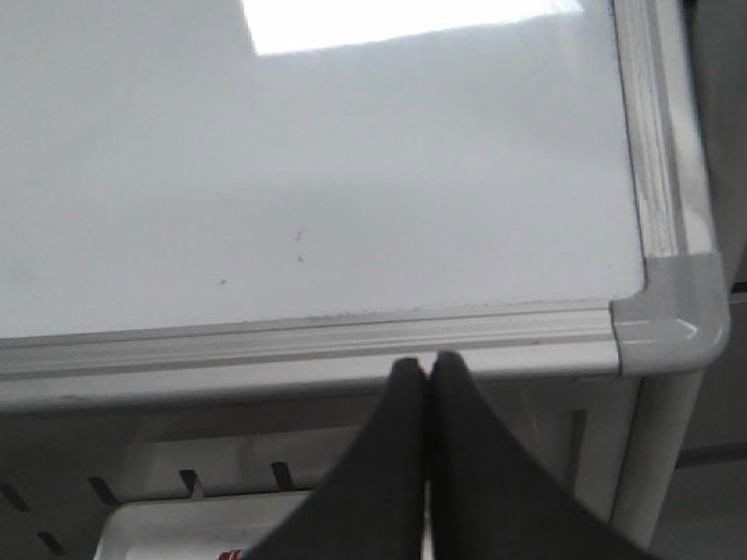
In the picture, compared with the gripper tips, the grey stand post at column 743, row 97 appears higher.
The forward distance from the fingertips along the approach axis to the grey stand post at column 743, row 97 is 3in.
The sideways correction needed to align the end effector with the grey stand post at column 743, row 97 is 3in right.
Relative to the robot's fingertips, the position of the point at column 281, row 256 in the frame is higher.
